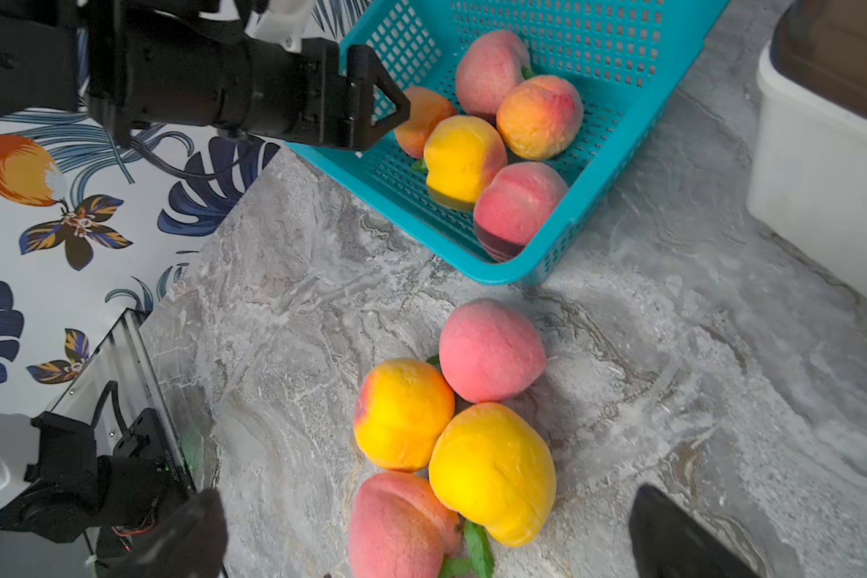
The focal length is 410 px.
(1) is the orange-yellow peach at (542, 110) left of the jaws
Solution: no
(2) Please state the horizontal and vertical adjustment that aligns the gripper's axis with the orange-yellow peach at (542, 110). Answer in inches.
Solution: right 3.5, up 2.0
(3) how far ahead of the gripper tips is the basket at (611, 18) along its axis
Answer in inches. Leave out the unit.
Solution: 13.5
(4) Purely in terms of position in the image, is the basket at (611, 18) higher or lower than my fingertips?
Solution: higher
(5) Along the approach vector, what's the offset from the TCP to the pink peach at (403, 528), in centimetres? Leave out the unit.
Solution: 10.5
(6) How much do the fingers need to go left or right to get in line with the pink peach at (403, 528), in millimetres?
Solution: left 20
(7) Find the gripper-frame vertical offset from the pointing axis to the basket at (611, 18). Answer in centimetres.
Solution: up 11.6
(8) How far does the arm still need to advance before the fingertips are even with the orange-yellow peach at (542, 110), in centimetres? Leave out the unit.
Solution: 30.9
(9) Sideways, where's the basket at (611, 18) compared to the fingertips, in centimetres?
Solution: right 14.9
